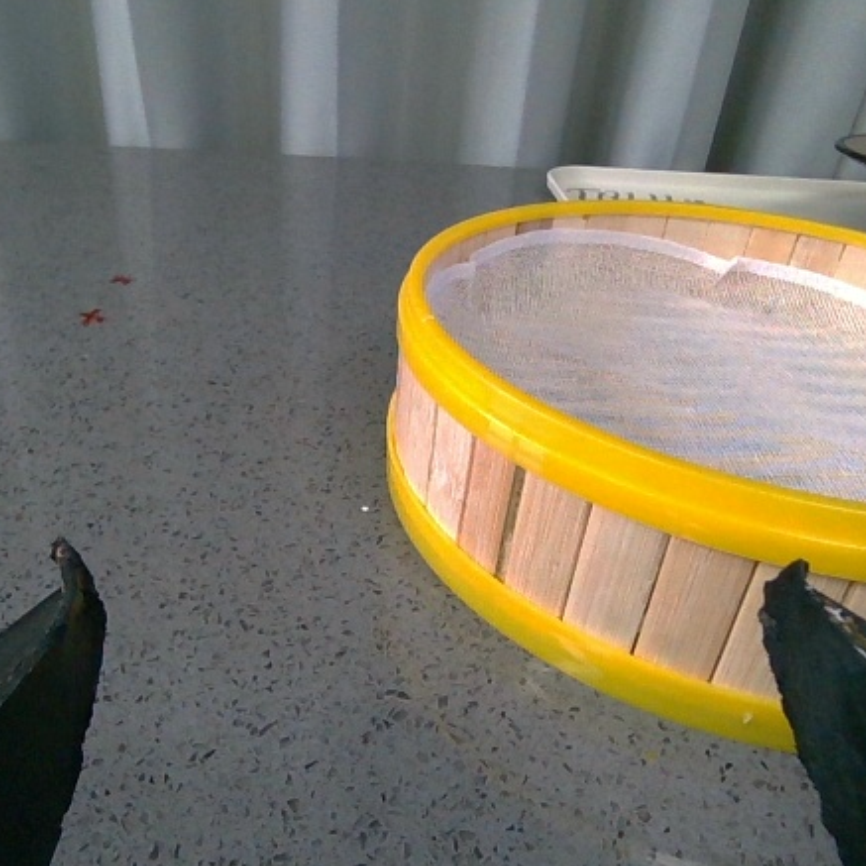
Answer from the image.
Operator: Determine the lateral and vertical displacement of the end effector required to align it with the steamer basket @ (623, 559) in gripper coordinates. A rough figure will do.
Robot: It's 5 cm to the right and 4 cm down.
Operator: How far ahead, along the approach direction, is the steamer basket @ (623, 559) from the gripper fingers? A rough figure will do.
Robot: Still 6 cm.
